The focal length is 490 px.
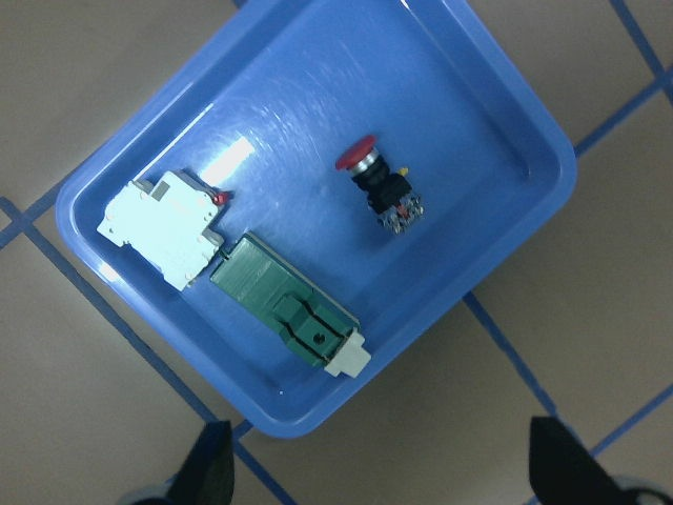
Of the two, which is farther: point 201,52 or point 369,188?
point 369,188

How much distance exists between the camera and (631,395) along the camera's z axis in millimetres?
412

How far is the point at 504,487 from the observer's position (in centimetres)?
41.8

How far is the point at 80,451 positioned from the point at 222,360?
0.14 meters

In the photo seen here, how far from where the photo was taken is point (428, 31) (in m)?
0.33

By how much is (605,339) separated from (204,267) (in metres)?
0.32

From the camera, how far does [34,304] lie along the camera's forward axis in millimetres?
344

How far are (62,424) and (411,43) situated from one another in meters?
0.38

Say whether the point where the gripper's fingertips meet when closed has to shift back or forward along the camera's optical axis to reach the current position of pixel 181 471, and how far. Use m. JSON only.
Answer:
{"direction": "back", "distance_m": 0.043}

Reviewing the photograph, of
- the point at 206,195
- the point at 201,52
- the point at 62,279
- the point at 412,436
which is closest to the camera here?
the point at 201,52

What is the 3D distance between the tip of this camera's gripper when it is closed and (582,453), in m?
0.06

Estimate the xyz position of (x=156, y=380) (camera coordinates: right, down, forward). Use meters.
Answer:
(-0.138, 0.096, 0.363)

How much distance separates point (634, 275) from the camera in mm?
391

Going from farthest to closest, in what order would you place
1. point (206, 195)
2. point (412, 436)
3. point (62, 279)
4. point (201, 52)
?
point (412, 436)
point (62, 279)
point (206, 195)
point (201, 52)

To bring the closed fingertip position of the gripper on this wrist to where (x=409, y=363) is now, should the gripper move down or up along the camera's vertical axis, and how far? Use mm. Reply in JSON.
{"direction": "down", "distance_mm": 30}

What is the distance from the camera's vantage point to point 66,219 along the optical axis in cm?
30.3

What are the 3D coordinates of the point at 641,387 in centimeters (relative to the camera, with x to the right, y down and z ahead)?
(25.5, 11.6, 41.1)

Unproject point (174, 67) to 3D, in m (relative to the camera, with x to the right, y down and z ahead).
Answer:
(-0.111, -0.123, 0.324)

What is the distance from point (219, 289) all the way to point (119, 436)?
0.469ft

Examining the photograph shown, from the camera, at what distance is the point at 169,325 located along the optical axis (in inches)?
12.55

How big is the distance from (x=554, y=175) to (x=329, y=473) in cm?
28.7

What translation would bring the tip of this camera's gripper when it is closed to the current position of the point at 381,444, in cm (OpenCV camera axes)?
(2.1, 9.8, 23.5)

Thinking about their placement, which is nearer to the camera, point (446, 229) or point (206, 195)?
point (206, 195)

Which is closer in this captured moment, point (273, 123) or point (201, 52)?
point (201, 52)

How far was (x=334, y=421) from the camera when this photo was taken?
0.39 meters

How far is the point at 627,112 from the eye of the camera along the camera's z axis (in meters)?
0.36

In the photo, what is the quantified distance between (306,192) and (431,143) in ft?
0.32
